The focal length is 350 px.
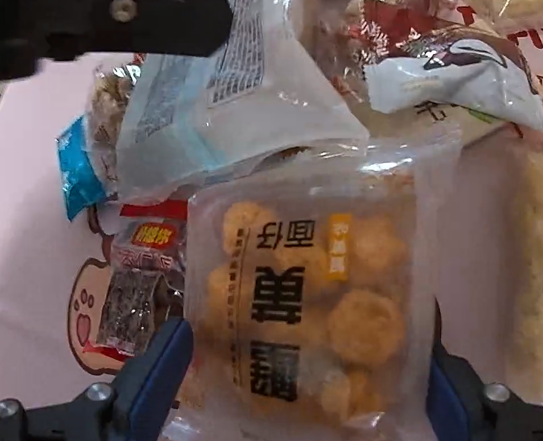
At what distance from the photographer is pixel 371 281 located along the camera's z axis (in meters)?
0.085

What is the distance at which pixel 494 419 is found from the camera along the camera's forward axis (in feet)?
0.189

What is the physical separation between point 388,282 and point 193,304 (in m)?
0.065

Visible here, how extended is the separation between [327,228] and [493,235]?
0.077 metres

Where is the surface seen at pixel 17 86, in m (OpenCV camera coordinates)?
(-0.325, -0.170, 0.330)

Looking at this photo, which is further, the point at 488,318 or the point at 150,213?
the point at 150,213

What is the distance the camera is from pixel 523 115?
0.102 m

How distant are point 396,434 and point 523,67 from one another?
0.144 m

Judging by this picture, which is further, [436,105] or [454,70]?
[436,105]

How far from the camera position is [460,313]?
4.55 inches

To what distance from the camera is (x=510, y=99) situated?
101mm

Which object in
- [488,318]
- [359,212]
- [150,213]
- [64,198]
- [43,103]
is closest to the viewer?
[359,212]

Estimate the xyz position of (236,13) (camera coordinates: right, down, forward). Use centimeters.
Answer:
(-1.7, -9.0, 13.2)

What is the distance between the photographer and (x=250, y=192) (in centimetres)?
11.1

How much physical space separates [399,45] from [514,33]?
3.41 inches

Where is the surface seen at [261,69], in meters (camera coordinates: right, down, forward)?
(-0.004, -0.052, 0.111)

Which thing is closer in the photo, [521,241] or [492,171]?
[521,241]

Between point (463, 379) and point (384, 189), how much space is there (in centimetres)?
5.5

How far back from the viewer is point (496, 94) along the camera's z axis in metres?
0.102

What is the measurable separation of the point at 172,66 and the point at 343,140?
0.096 m

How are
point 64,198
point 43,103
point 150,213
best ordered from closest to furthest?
point 150,213 → point 64,198 → point 43,103

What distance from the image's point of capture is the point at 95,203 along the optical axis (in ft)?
0.659

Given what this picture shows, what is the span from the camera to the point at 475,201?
0.124 meters
